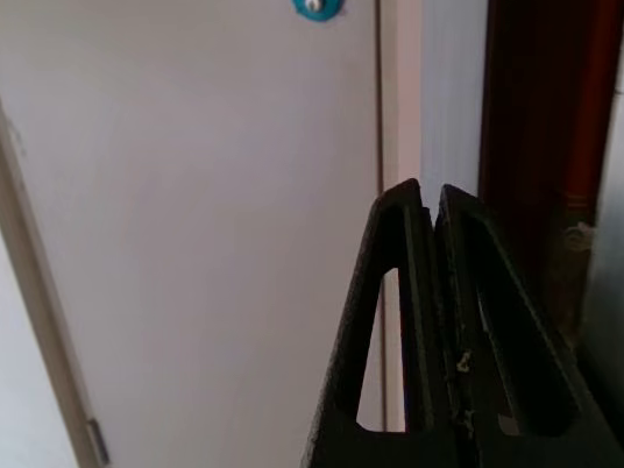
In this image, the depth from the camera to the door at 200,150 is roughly 33.5 inches.
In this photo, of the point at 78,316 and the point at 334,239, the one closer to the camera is the point at 334,239.
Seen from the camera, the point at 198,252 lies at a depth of 36.8 inches.
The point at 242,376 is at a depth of 40.3 inches.
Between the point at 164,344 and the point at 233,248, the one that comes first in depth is the point at 233,248.
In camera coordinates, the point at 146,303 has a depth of 40.7 inches.
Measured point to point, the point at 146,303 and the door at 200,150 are 11.0 inches apart.
